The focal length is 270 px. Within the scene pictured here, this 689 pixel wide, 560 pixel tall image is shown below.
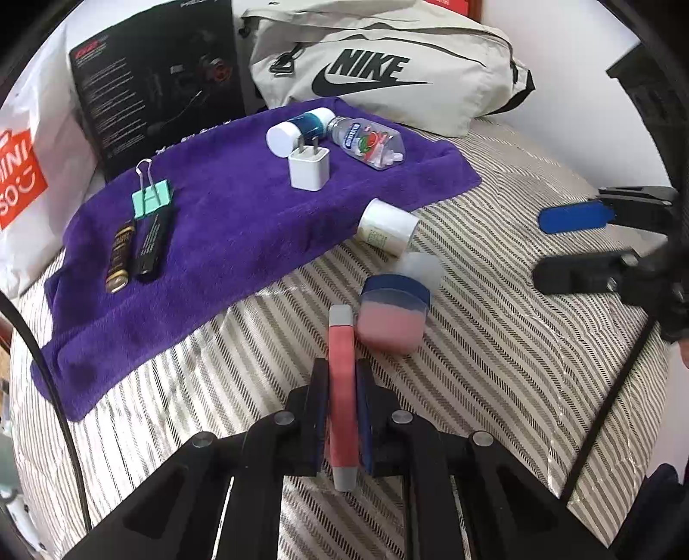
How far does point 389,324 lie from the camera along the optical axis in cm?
12.4

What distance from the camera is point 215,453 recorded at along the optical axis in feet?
0.201

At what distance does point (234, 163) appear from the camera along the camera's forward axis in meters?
0.233

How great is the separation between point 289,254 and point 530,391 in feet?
0.531

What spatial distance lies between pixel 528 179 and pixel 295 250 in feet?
0.997

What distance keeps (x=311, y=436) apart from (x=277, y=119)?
319mm

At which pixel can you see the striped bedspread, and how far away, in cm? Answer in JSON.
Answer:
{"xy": [495, 366], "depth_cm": 12.6}

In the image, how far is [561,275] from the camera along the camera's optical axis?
3.35 inches

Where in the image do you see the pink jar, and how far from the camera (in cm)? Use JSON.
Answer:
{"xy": [394, 319], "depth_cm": 12.5}

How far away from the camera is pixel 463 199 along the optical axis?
8.05 inches

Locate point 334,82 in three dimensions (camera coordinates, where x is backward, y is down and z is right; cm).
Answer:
(-24.7, -26.8, -0.7)

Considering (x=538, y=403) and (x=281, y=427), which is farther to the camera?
(x=538, y=403)

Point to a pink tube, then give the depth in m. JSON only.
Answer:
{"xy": [342, 388], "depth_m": 0.108}

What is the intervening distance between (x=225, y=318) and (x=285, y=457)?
10.0cm

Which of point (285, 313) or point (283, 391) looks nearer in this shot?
point (283, 391)

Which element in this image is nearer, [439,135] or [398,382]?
[398,382]

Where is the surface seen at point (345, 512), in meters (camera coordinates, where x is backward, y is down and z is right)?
(-0.090, 0.095, 0.002)

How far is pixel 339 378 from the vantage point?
11.0cm

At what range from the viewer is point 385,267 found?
6.43 inches

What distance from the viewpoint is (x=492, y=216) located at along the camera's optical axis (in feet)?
0.639
